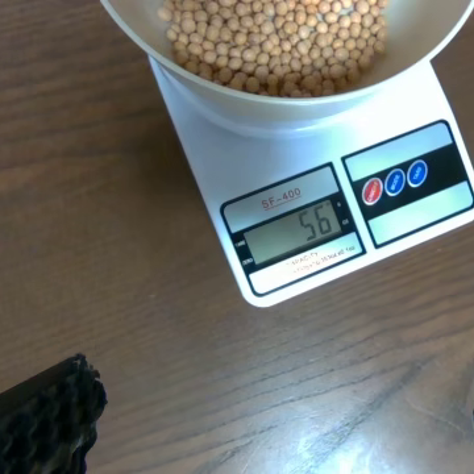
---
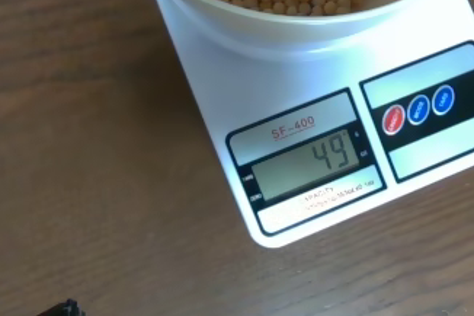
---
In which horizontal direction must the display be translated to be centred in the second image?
left
